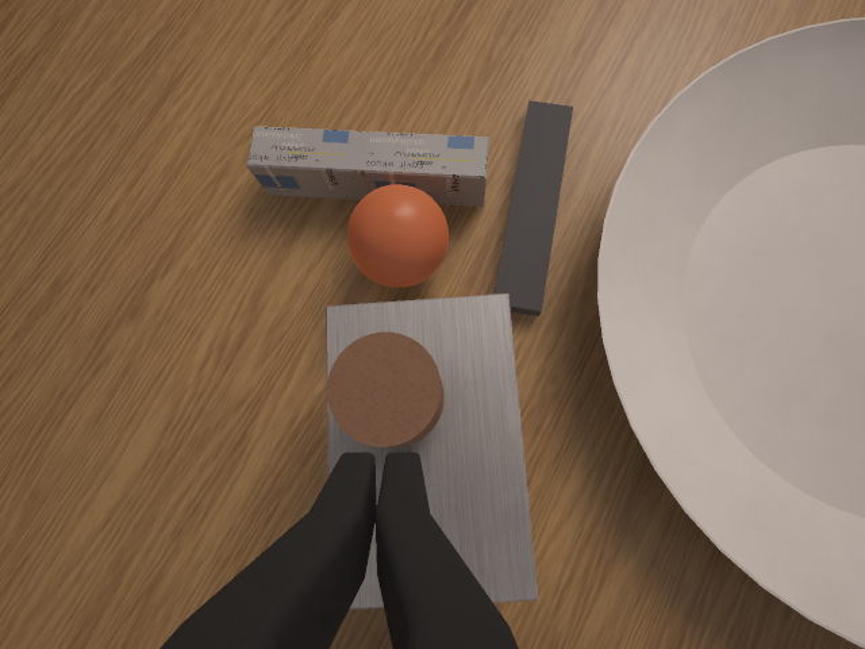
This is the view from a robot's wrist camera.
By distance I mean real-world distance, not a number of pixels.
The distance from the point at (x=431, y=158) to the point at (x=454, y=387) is 112mm.
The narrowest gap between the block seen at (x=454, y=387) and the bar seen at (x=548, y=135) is 14mm.
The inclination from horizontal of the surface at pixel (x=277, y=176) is 90°.
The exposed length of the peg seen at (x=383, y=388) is 26mm.
